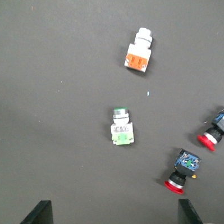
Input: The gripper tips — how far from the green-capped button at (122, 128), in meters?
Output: Approximately 0.220 m.
